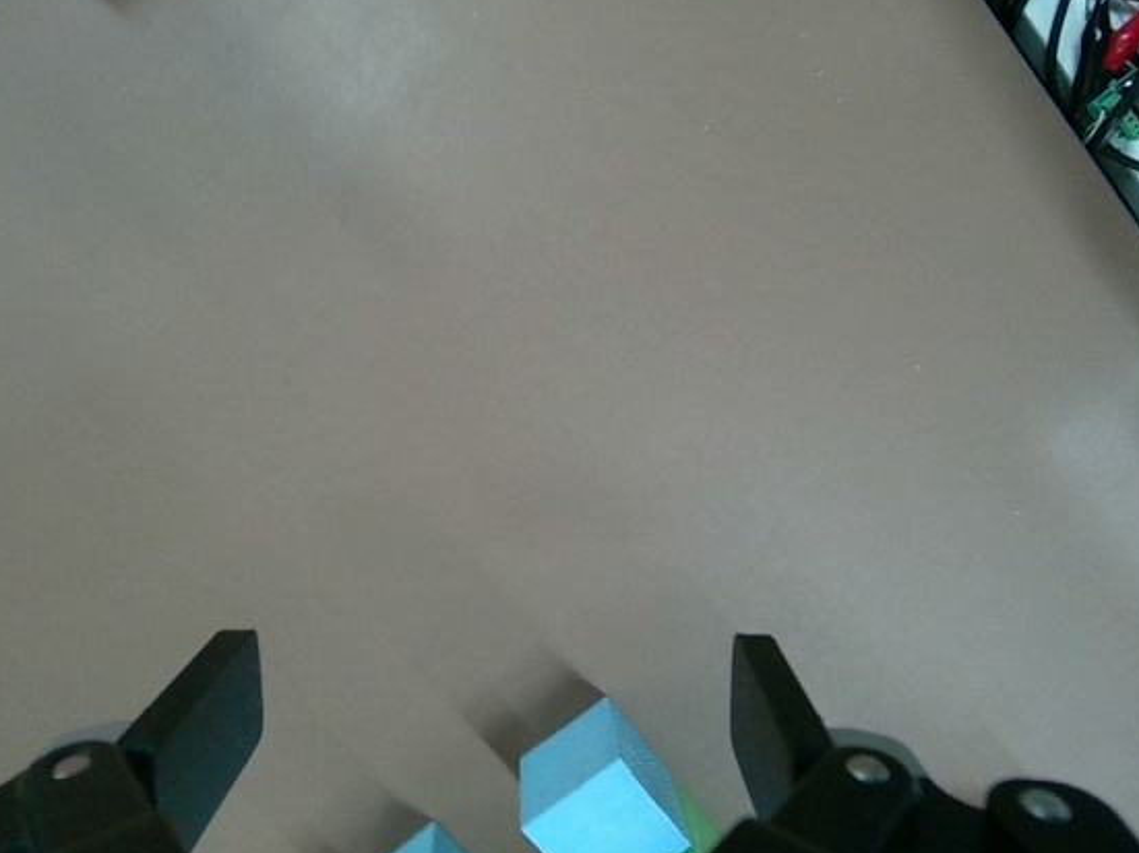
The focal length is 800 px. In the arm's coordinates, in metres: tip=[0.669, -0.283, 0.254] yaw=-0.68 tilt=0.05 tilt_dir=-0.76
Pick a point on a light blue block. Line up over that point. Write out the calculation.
Light blue block: at (602, 802)
Where the gripper would land: (503, 449)
Offset right in the image ≈ 0.044 m
Offset up in the image ≈ -0.163 m
Image right, in the arm's axes = (cos(yaw), sin(yaw)) = (cos(-0.68), sin(-0.68)) = (0.778, -0.629)
Image up, in the arm's axes = (-sin(yaw), cos(yaw)) = (0.629, 0.778)
Move = offset right × image right + offset up × image up = 0.044 × (0.778, -0.629) + (-0.163) × (0.629, 0.778) = (-0.068, -0.154) m
Goal = tip + move = (0.669, -0.283) + (-0.068, -0.154) = (0.601, -0.437) m
Distance to move = √((-0.068)² + (-0.154)²) = 0.168 m
Already lined up (within 0.02 m)? 0.168 ≥ 0.02, so no
